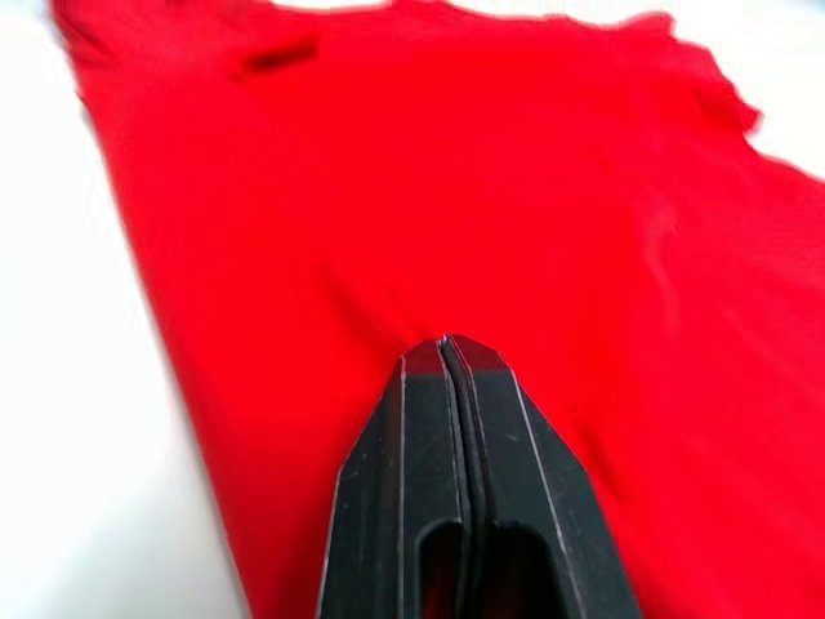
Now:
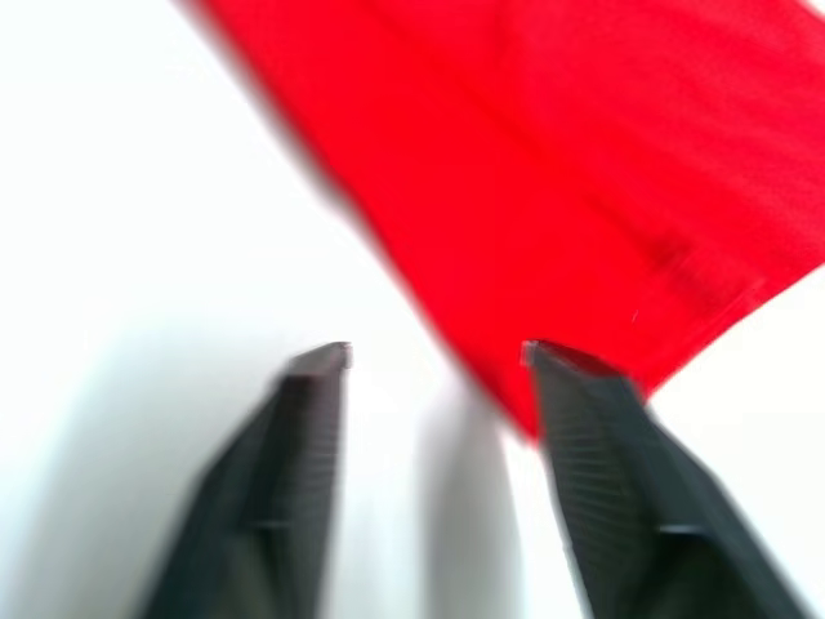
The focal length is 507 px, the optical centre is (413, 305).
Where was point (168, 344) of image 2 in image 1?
out of view
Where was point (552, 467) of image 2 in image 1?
on the gripper
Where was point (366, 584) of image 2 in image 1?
out of view
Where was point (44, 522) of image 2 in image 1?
out of view
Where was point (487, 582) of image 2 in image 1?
out of view
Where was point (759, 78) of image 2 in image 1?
out of view
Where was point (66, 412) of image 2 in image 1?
out of view
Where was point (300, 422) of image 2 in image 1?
on the gripper
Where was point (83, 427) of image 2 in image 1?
out of view
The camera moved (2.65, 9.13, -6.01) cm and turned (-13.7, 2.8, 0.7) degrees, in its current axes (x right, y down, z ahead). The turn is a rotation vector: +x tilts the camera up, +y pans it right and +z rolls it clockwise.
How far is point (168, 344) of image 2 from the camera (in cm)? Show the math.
In image 1: out of view, so can't triangulate
Depth by eye ~ 11.2 cm
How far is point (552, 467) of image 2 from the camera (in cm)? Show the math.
In image 1: it moves with the camera, so can't triangulate
Depth by eye ~ 8.6 cm
